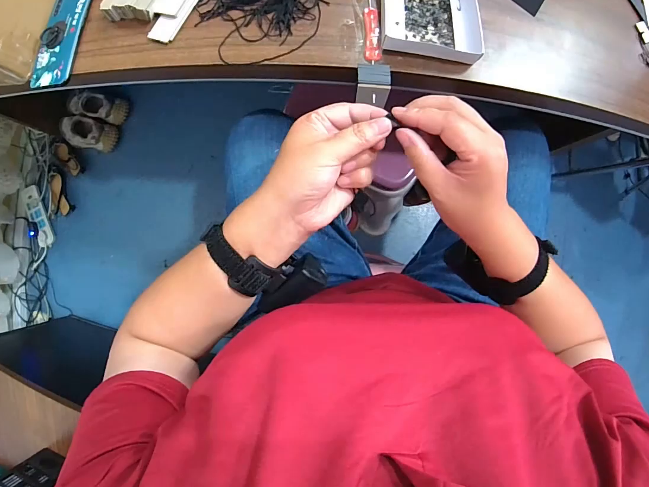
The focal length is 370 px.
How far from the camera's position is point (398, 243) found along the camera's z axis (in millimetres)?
1098

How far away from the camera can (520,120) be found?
454mm

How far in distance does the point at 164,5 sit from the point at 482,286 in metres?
0.460

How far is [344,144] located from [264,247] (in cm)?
10.3

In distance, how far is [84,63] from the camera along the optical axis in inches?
13.17

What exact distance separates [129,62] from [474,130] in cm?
36.6

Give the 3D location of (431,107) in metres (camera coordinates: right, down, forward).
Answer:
(0.082, -0.096, 0.249)

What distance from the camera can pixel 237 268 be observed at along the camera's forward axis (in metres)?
0.294

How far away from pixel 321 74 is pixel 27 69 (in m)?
0.393

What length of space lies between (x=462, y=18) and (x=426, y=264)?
0.346 meters

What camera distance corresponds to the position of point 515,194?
0.449 m

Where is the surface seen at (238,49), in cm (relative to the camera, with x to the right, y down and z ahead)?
(-8.6, -20.1, 33.5)

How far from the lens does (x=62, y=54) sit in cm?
32.4

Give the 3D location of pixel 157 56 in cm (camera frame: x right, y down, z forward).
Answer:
(-18.1, -20.5, 33.6)

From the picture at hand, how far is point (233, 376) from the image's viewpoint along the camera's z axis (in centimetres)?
21.6

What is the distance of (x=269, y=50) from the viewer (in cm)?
33.4

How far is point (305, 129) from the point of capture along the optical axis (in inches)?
10.71
